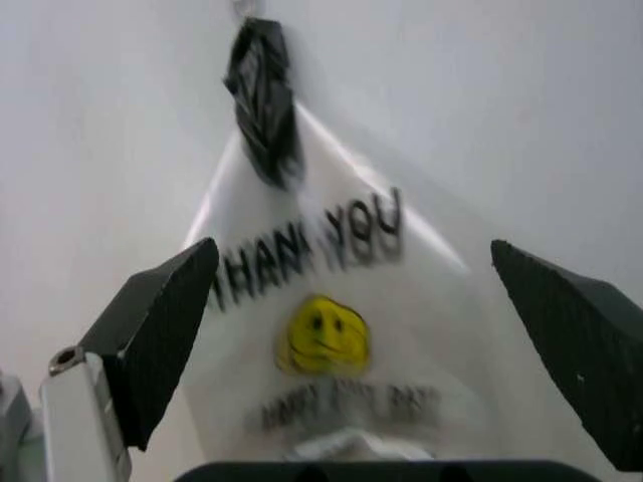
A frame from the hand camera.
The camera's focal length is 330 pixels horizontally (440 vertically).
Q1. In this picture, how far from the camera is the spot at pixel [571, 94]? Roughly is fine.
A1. 26 centimetres

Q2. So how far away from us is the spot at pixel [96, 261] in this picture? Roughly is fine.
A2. 50 centimetres

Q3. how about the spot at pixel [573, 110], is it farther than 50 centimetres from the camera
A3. no

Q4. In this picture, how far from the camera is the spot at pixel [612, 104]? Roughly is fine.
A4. 25 centimetres

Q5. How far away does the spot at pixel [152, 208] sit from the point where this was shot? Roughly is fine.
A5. 44 centimetres

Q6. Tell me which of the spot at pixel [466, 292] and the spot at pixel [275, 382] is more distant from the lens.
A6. the spot at pixel [275, 382]

